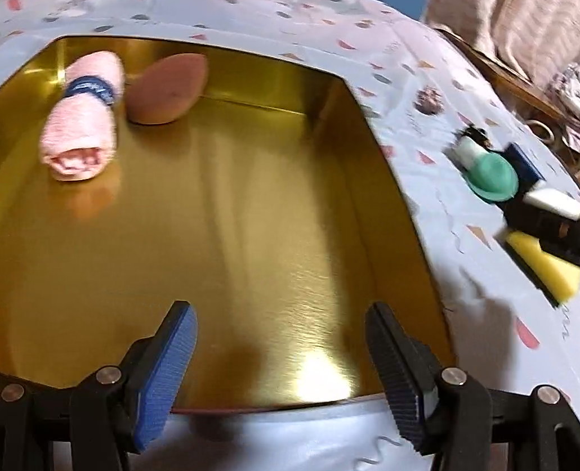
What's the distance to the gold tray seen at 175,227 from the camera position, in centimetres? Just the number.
20.6
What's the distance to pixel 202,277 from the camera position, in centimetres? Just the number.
19.2
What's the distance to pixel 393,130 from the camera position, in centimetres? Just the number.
38.8
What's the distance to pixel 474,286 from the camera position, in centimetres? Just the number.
26.1
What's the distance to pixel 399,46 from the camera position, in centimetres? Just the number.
59.0
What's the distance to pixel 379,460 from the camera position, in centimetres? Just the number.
15.1
